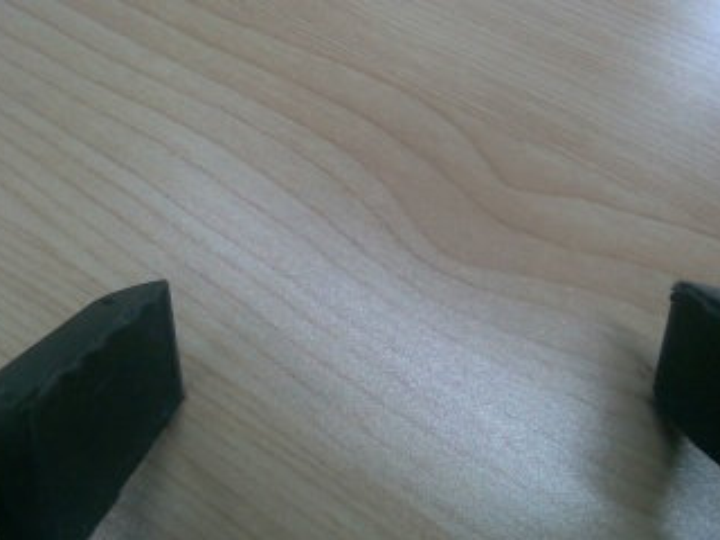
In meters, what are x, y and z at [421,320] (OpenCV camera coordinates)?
(0.013, 0.011, 0.104)

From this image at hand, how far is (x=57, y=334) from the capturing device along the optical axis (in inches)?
2.59

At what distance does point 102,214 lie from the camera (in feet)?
0.385

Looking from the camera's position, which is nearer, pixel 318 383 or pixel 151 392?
pixel 151 392

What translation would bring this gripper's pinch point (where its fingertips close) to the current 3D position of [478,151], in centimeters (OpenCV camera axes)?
(1.8, -3.6, 1.0)

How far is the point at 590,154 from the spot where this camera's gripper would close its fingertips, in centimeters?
5.9

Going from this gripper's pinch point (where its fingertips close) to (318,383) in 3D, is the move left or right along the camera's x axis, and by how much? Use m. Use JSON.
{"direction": "left", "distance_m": 0.020}

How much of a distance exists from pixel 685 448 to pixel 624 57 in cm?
10.6

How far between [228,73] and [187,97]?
13 mm

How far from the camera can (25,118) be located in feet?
0.430

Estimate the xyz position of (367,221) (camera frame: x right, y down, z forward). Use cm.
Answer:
(0.2, -1.1, 11.4)

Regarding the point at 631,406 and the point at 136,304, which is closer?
the point at 136,304

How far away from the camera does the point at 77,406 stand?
6.1cm

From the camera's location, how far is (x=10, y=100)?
5.27 inches

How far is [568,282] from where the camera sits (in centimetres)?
10.6

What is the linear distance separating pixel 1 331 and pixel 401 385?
0.085 metres

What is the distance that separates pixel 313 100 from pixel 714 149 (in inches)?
4.10

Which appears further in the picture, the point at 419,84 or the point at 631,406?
the point at 419,84

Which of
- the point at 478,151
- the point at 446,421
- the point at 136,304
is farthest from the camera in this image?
the point at 478,151

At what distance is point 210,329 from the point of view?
10.4 cm

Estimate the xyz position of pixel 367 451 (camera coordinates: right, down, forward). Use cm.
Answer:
(0.2, 3.4, 9.3)

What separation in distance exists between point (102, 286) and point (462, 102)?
0.099 meters

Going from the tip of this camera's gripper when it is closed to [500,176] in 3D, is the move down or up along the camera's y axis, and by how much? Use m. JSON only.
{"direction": "up", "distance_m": 0.029}

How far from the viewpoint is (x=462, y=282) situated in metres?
0.107

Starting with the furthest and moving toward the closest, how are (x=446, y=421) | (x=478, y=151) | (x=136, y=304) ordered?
(x=478, y=151)
(x=446, y=421)
(x=136, y=304)

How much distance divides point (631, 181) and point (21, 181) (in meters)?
0.150

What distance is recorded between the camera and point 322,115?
0.129 metres
